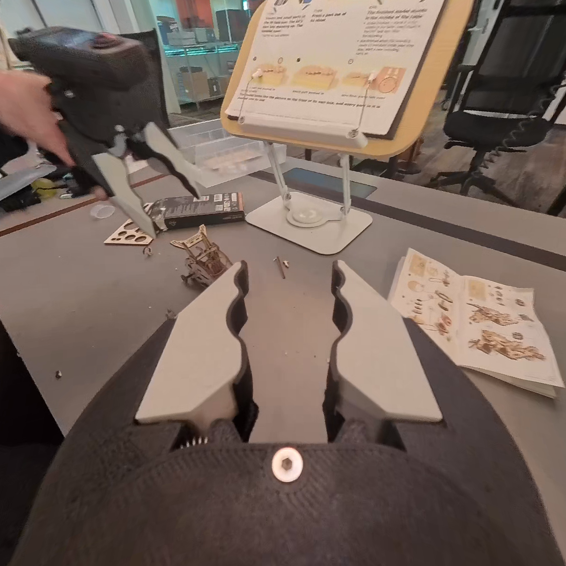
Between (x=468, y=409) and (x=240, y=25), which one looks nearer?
(x=468, y=409)

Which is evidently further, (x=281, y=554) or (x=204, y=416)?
(x=204, y=416)

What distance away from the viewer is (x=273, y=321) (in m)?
0.342

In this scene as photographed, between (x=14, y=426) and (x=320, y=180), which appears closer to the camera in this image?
(x=14, y=426)

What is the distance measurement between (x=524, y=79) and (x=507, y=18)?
345 millimetres

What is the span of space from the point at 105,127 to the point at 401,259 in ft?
1.344

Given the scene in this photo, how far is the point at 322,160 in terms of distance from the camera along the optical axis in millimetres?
2689

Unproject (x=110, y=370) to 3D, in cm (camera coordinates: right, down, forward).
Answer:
(-20.0, 10.2, 30.3)

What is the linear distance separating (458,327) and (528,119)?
1586 mm

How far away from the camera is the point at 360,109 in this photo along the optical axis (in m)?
0.351

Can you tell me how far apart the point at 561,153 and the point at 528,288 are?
3.503 metres

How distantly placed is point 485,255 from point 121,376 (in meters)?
0.517

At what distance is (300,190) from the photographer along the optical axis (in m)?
0.638

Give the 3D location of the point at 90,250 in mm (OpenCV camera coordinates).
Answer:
(-359, -62, 492)

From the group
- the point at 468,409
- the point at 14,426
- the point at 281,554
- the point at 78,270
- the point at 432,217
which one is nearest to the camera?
the point at 281,554

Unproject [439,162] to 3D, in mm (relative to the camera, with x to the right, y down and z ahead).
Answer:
(1534, -1184, 2482)

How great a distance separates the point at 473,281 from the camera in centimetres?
36.5

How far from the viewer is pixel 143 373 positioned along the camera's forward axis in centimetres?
7.2

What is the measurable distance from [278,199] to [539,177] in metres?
2.790

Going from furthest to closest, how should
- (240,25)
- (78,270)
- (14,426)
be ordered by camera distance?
(240,25)
(78,270)
(14,426)

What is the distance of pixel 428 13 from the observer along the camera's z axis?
325 millimetres

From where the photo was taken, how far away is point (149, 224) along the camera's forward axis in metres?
0.311

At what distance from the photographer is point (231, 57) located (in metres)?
4.813
